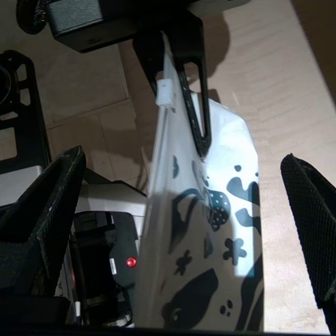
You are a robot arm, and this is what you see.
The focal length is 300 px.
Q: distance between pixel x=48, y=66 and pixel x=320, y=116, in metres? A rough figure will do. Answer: 1.20 metres
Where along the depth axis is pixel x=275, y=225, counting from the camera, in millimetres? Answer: 287 millimetres
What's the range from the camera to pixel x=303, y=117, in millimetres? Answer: 312 millimetres
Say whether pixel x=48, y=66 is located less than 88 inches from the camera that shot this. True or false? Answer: true
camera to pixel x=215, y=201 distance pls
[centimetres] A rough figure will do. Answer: 17 centimetres
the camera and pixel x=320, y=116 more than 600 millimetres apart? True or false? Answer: false
